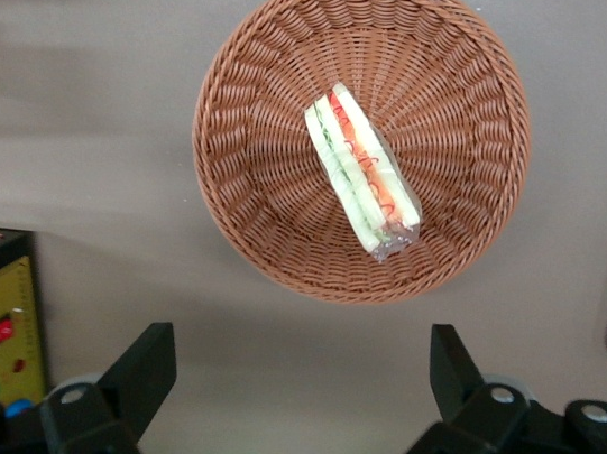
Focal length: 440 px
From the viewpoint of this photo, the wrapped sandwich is 326 millimetres away.
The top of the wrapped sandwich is 129 millimetres above the work surface.
